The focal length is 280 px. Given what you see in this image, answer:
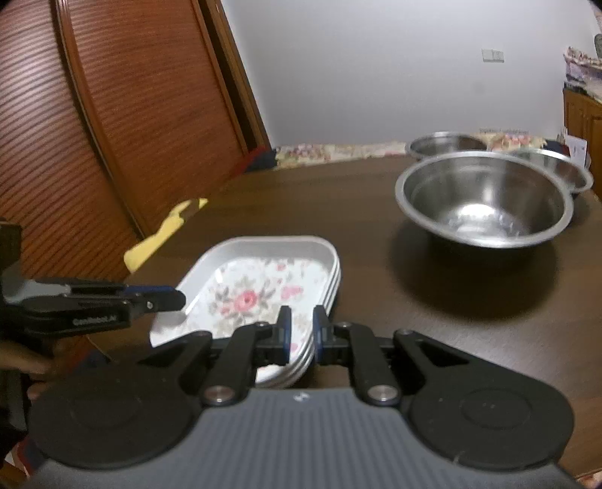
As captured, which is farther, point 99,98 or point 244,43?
point 244,43

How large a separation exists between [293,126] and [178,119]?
145.4 cm

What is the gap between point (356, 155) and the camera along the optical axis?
4.257 ft

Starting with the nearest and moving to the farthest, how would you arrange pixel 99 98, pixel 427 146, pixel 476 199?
1. pixel 476 199
2. pixel 427 146
3. pixel 99 98

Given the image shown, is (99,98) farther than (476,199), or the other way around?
(99,98)

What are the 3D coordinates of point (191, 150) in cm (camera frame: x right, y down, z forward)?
(-46.0, -39.8, 103.3)

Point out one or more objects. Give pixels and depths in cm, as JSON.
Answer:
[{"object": "slatted wooden door", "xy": [131, 124], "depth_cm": 76.0}, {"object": "large steel bowl", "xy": [485, 198], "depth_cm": 25.6}]

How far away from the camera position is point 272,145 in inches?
95.62

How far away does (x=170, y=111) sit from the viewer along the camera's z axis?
90.5 centimetres

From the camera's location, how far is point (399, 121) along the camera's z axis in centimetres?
186.9

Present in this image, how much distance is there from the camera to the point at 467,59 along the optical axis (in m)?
1.344

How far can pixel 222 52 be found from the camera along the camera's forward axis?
1.061m

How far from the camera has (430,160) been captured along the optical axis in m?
0.264

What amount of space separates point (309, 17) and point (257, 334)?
228.6 centimetres

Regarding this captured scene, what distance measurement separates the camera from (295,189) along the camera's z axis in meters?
0.453

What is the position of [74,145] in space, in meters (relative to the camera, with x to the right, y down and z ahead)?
(-0.705, -0.315, 0.596)

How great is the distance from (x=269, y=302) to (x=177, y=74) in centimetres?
113.5

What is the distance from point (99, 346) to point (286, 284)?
26.4cm
